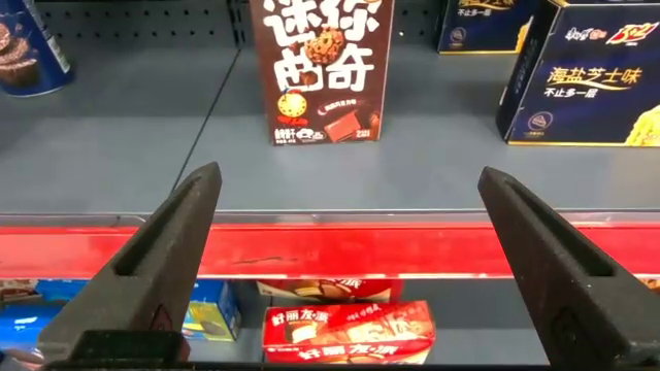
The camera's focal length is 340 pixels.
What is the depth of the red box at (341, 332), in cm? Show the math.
Real size ≈ 24.5 cm
Edges: (263, 332), (435, 332)
Size in the image = 435 − 263 = 172 px
Depth = focal length × real size / size in the image = 340 × 24.5 / 172 = 48.4 cm
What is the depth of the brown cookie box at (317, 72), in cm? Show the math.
Real size ≈ 8.9 cm
Edges: (261, 72), (386, 72)
Size in the image = 386 − 261 = 125 px
Depth = focal length × real size / size in the image = 340 × 8.9 / 125 = 24.2 cm
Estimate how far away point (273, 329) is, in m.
0.485
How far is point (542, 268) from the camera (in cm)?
8.7
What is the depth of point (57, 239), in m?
0.228
